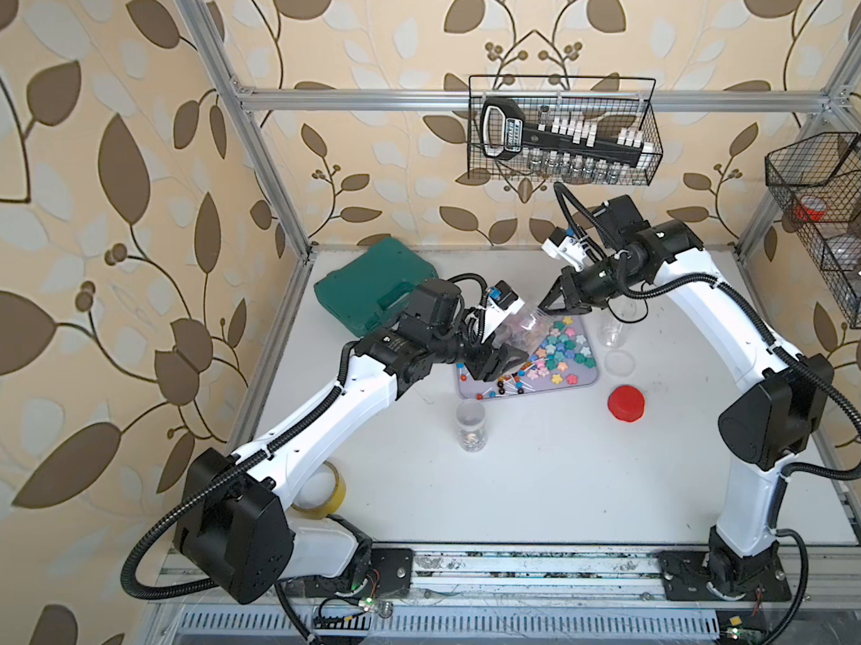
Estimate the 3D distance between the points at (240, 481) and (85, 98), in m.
0.56
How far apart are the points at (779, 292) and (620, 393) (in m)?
0.54
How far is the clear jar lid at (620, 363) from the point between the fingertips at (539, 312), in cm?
32.3
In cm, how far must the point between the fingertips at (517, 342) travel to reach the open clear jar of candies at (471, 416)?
17.7
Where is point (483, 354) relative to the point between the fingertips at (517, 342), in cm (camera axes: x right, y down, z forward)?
-5.6, 0.9, -8.8
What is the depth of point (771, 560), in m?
0.66
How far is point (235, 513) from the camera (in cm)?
40.6
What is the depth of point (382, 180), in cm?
109.6
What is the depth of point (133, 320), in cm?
70.4
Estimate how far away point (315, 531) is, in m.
0.57
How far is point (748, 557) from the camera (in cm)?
63.1
